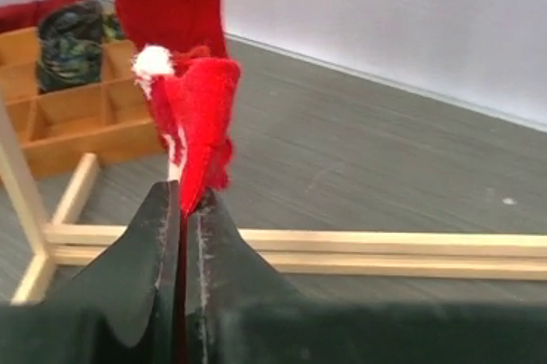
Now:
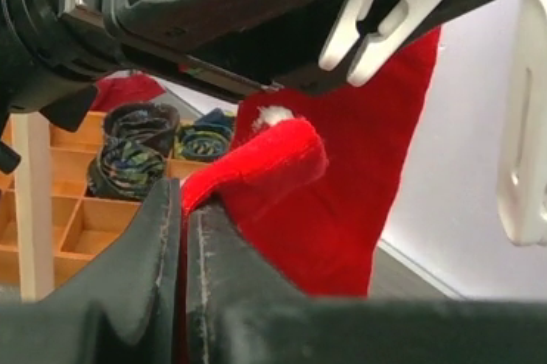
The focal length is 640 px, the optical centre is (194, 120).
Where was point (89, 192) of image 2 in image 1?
[40, 91]
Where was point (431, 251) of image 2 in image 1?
[350, 49]
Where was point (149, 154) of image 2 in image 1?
[84, 44]
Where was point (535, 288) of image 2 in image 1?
[437, 45]
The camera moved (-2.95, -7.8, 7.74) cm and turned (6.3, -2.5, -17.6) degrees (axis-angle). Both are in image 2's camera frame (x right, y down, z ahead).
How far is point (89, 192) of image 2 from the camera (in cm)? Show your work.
Match in image 1: (40, 91)
Lens distortion: small
Without the rotation = (40, 91) rotated by (-6.3, 2.5, 17.6) degrees = (74, 120)
Shift in y = 120 − 192 = -72 px
Pixels from centre = 120 − 120 = 0 px
Depth = (focal length × move down − pixels from centre × move ahead) ÷ shift = (640 × (-7.8) − 0 × 7.74) ÷ (-72) = (-4992 − 0) ÷ (-72) = -4992 ÷ (-72) = 69.3 cm
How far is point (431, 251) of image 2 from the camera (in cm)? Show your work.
Match in image 1: (350, 49)
Lens distortion: small
Without the rotation = (350, 49) rotated by (-6.3, 2.5, 17.6) degrees = (383, 173)
Shift in y = 173 − 251 = -78 px
Pixels from centre = 173 − 120 = 53 px
Depth = (focal length × move down − pixels from centre × move ahead) ÷ shift = (640 × (-7.8) − 53 × 7.74) ÷ (-78) = (-4992 − 410.22) ÷ (-78) = -5402.22 ÷ (-78) = 69.3 cm
